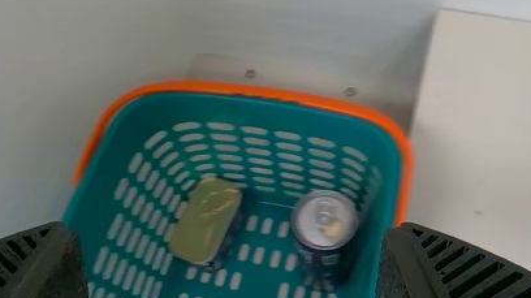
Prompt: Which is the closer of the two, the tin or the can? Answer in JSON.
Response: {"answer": "can"}

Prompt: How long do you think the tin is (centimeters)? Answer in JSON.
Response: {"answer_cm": 9.9}

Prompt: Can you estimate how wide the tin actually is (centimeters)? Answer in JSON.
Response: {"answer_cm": 6.1}

